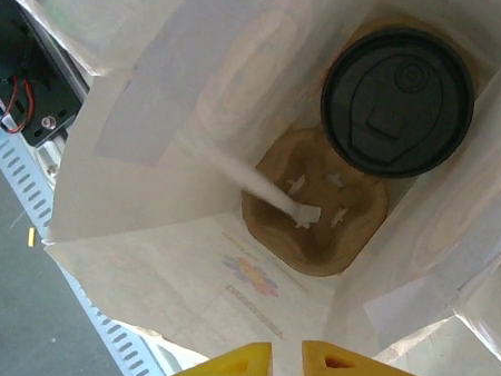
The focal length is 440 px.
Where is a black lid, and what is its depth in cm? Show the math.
Location: (399, 94)
Edges: (322, 103), (473, 103)
Size in the image = 473 - 322 = 151 px
Real size ≈ 8.6 cm
Depth = focal length × real size / size in the image = 440 × 8.6 / 151 = 25.1 cm
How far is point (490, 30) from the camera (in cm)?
29.1
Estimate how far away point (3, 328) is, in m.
0.475
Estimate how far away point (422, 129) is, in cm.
25.0
